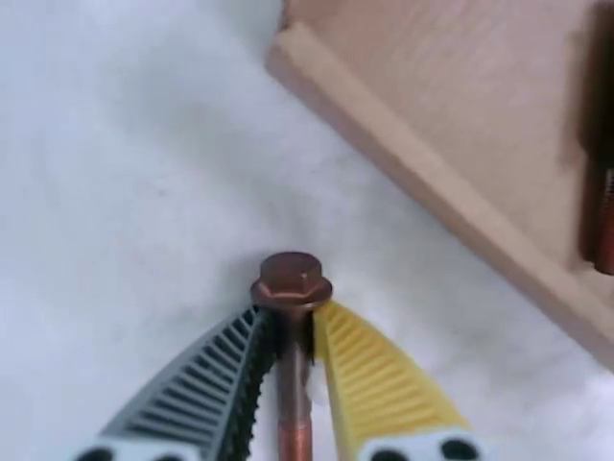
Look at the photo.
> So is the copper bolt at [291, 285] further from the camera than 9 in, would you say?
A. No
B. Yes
A
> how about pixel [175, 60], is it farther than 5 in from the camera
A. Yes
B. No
B
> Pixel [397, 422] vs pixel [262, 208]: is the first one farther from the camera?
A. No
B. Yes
A
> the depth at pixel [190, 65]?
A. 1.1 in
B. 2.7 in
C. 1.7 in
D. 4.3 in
D
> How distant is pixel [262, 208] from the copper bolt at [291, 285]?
0.9 in
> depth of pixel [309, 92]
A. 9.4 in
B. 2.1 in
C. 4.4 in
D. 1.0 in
C
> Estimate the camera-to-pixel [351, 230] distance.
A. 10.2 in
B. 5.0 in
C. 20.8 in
B
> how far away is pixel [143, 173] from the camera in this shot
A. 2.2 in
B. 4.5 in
B
